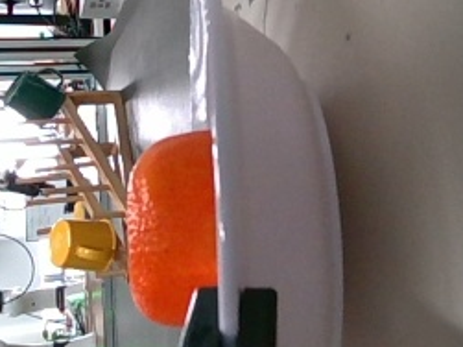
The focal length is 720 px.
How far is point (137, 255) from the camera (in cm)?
22.0
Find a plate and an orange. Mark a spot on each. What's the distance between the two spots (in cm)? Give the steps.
Plate: at (279, 178), depth ≈ 17.0 cm
Orange: at (174, 226), depth ≈ 21.1 cm
Difference across the image ≈ 3.6 cm
Depth difference = 21.1 − 17.0 = 4.1 cm
Distance = √(difference across the image² + depth difference²) = √(3.6² + 4.1²) = 5.5 cm
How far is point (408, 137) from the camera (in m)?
0.19
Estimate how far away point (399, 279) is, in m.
0.19
